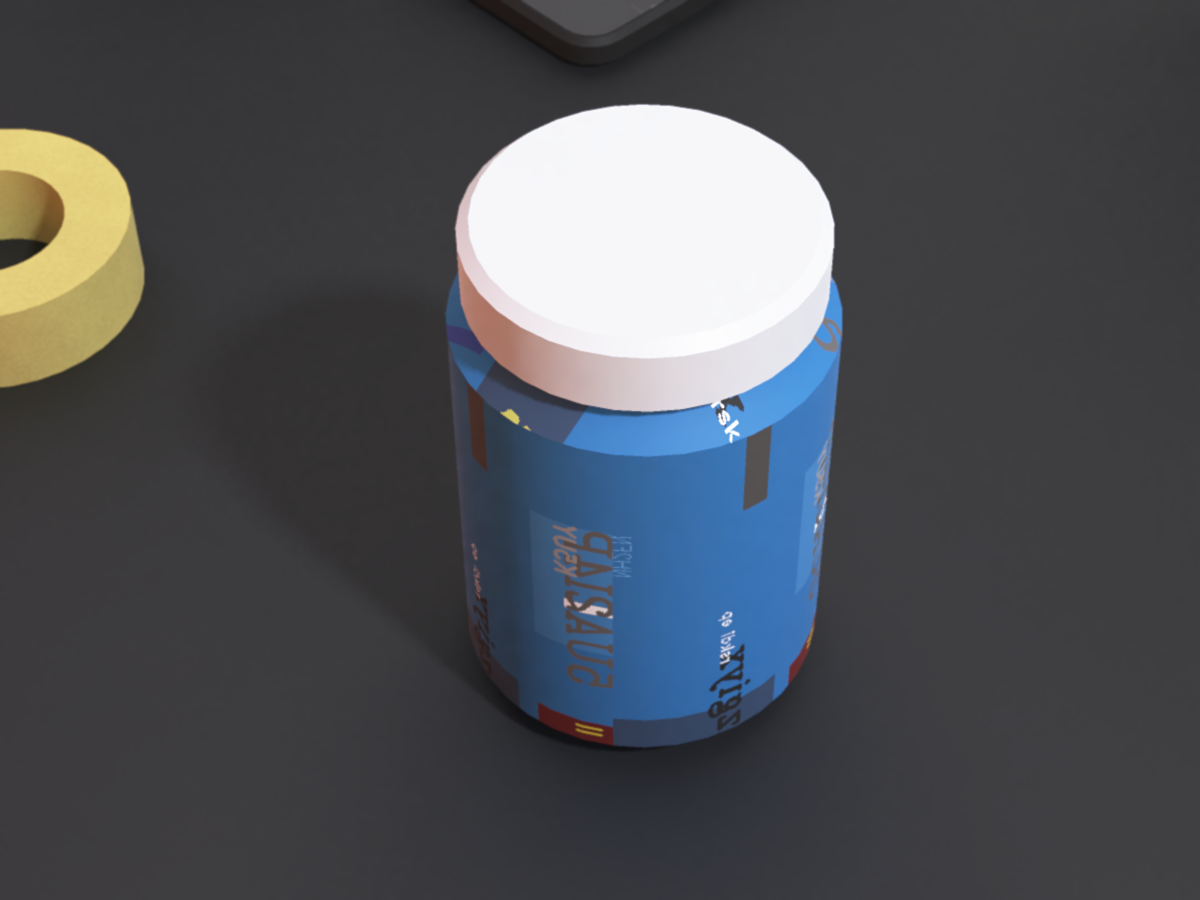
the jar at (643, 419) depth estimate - 13.8 inches
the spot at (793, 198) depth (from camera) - 14.2 inches
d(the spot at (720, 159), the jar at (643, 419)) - 1.8 inches
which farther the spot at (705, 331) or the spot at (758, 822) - the spot at (758, 822)
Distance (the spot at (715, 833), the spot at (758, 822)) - 0.3 inches
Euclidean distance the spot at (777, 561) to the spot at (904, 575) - 2.5 inches
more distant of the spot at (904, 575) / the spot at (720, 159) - the spot at (904, 575)
